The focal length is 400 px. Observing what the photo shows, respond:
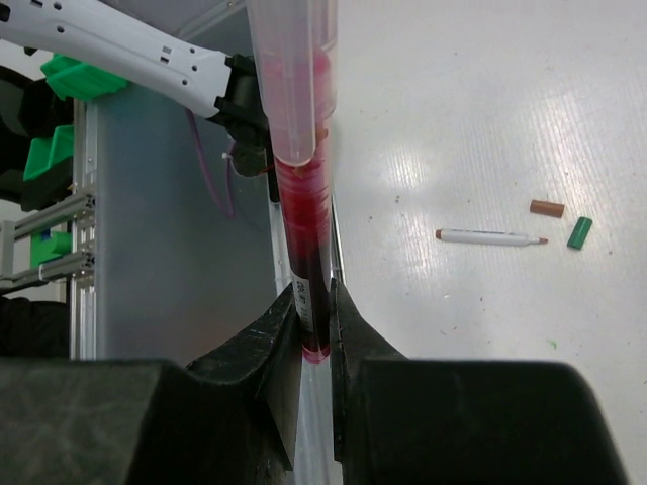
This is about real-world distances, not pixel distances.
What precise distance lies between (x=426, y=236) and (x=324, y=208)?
1.265 ft

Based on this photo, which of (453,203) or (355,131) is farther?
(355,131)

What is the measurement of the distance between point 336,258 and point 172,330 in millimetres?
314

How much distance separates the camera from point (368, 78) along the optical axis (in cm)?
53.3

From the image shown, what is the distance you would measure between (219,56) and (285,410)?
0.421 meters

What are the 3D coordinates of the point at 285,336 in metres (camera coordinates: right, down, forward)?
(-0.011, 0.023, 0.096)

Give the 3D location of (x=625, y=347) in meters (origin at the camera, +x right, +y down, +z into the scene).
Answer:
(0.269, 0.097, 0.360)

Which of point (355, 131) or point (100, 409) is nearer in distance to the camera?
point (100, 409)

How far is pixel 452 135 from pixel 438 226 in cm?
10.9

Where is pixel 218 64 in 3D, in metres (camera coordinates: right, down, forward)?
(-0.120, -0.189, 0.423)

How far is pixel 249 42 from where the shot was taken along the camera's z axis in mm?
645

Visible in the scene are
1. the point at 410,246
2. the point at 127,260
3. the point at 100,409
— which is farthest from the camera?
the point at 127,260

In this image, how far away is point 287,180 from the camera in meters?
0.088

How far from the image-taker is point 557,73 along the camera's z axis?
1.381 feet

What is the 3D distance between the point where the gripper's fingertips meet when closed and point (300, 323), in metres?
0.028

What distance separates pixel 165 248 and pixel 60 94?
0.457 metres

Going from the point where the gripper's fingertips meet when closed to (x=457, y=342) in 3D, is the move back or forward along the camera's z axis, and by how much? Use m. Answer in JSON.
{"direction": "forward", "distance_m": 0.281}

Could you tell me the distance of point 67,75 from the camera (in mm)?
755

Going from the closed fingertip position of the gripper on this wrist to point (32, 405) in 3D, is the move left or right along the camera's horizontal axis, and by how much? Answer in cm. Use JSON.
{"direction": "left", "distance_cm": 1.9}

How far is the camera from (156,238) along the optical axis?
2.257 ft

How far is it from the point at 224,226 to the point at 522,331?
0.432 meters

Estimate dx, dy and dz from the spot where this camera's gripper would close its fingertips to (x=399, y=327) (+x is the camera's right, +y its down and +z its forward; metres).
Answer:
(0.085, 0.083, 0.314)

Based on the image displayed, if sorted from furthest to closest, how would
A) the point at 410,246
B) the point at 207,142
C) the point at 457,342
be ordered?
the point at 207,142, the point at 410,246, the point at 457,342

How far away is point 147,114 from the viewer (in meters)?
0.750

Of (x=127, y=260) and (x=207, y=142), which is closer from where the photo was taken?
(x=207, y=142)

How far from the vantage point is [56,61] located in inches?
31.86

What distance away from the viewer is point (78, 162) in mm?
842
